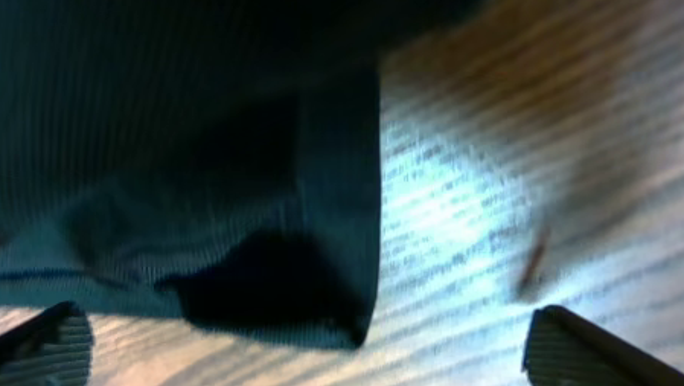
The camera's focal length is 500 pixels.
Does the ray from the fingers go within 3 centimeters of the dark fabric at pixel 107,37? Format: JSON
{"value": false}
